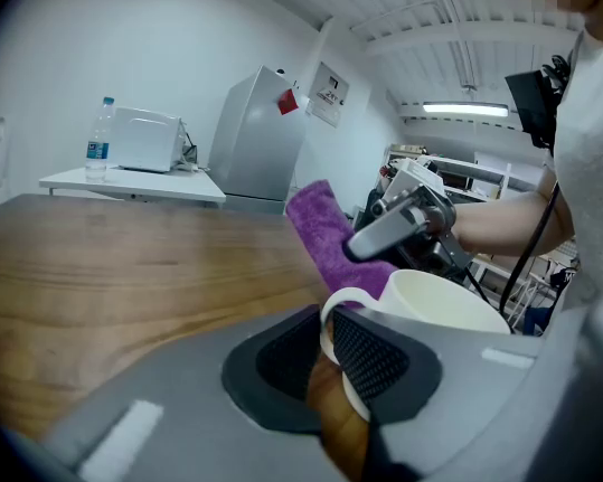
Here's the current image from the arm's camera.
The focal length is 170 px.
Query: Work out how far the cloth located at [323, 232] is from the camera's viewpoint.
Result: Roughly 5.8 inches.
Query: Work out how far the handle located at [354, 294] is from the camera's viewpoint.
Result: Roughly 4.5 inches.
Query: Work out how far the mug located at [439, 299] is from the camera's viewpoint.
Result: Roughly 4.7 inches.
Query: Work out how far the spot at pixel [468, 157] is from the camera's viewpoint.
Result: Roughly 87.2 inches.
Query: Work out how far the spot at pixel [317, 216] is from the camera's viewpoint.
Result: Roughly 5.9 inches.
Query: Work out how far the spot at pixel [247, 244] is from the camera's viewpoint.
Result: Roughly 12.6 inches.
